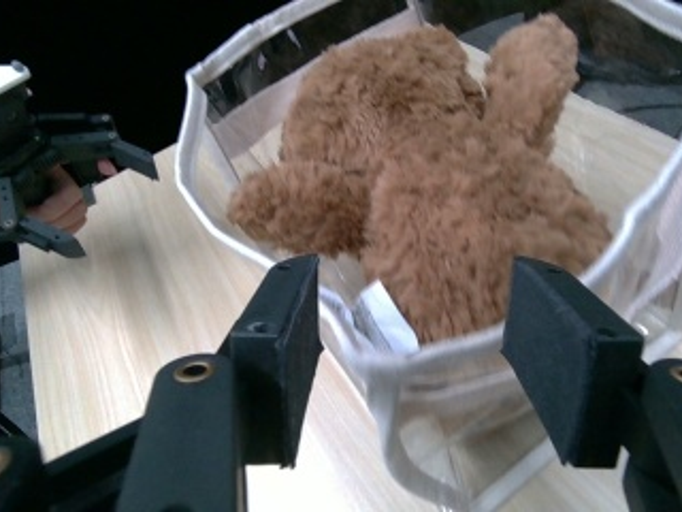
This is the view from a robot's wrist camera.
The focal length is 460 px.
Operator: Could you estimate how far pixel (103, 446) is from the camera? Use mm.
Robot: 65 mm
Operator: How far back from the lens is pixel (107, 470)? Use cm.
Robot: 6.6 cm
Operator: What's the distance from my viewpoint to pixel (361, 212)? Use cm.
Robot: 23.5 cm
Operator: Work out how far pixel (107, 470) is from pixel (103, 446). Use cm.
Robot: 0.4 cm
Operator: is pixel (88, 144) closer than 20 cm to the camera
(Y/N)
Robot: N
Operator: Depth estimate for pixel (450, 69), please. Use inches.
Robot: 10.3 in
